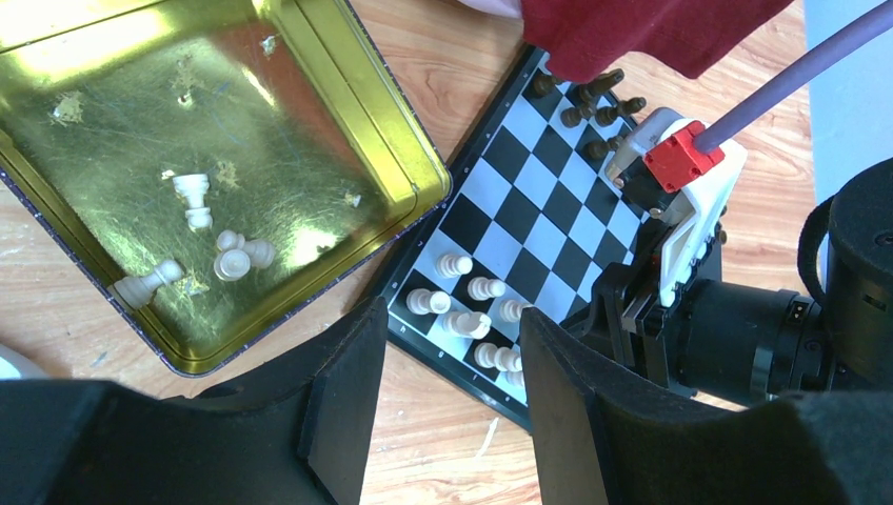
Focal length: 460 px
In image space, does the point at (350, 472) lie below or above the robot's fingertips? below
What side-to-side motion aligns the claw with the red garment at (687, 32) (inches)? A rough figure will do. right: 5
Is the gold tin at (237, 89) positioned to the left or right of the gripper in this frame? left
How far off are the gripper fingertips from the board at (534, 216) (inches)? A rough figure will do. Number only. 8
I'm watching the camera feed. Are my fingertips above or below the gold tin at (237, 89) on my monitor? below
